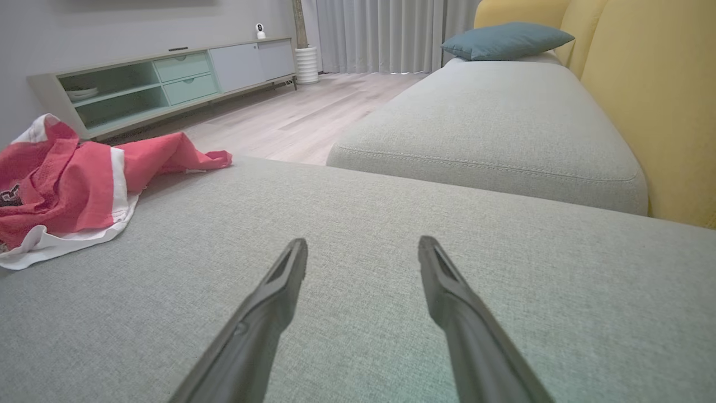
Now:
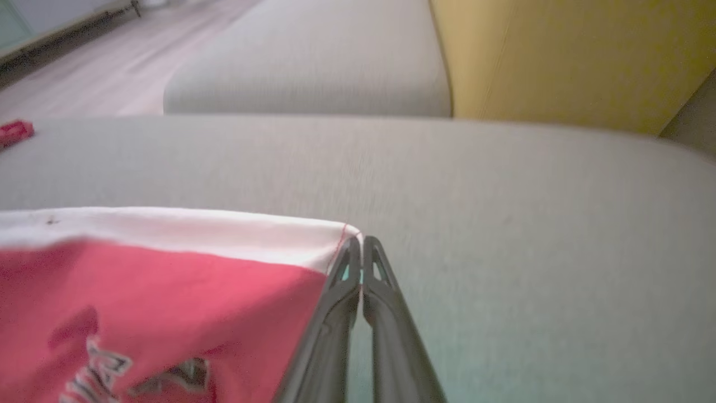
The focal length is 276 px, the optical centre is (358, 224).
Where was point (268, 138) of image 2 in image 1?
[476, 212]
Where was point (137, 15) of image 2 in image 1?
[295, 88]
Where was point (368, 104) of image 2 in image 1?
[551, 189]
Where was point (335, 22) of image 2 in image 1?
[503, 104]
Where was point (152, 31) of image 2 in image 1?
[304, 100]
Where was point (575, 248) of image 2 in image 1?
out of view
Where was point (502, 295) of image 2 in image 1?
out of view
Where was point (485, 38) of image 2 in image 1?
out of view
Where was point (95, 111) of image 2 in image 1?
[251, 154]
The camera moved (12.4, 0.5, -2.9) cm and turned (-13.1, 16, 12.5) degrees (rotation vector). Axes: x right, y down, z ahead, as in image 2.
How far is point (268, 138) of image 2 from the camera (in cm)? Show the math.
Same point in image 1: (476, 212)
Lens distortion: small
Without the rotation = (476, 212) rotated by (13.1, -16, -12.5) degrees = (384, 134)
Parallax in x = 384 - 268 = 116 px
Pixels from centre = 384 - 358 = 26 px
Depth = (focal length * move right - pixels from centre * move ahead) / parallax = (276 * 12.4 - 26 * (-2.9)) / 116 = (3422.4 - (-75.4)) / 116 = 3497.8 / 116 = 30.2 cm
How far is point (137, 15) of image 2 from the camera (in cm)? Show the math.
Same point in image 1: (295, 88)
Lens distortion: too large to triangulate
Depth by eye ≈ 227.8 cm
